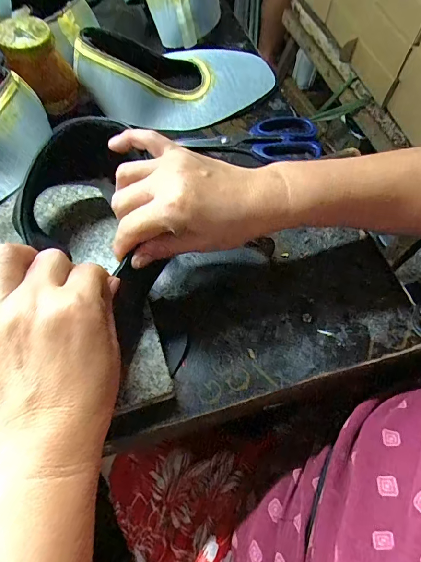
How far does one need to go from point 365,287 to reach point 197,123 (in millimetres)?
281

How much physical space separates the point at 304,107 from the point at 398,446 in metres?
1.314

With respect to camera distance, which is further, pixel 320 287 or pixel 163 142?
pixel 320 287

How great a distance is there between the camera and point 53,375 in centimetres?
17.7

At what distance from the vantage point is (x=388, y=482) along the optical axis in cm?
24.3

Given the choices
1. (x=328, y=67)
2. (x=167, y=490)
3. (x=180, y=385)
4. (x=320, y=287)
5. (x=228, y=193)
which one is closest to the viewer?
(x=228, y=193)

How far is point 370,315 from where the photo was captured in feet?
1.031

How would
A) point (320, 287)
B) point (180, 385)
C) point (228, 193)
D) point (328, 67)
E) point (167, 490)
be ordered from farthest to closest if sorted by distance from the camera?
point (328, 67)
point (167, 490)
point (320, 287)
point (180, 385)
point (228, 193)

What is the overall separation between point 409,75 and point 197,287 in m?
0.846

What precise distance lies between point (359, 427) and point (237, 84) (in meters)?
0.424

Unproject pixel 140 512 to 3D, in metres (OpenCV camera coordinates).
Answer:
(-0.080, 0.264, 0.403)

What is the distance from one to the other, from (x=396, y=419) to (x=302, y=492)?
0.335 ft

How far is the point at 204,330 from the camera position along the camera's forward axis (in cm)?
30.4

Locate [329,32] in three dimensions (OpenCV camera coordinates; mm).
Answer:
(387, -807, 1148)

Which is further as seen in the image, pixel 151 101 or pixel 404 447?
pixel 151 101

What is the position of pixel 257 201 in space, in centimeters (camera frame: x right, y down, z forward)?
(3.3, -5.5, 24.8)

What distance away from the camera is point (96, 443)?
0.588 feet

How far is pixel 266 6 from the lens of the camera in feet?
5.748

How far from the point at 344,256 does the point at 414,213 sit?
81mm

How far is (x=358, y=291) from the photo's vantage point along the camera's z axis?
1.071ft

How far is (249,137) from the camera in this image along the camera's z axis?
1.373ft

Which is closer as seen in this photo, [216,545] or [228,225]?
[228,225]

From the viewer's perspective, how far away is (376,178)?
26.6cm
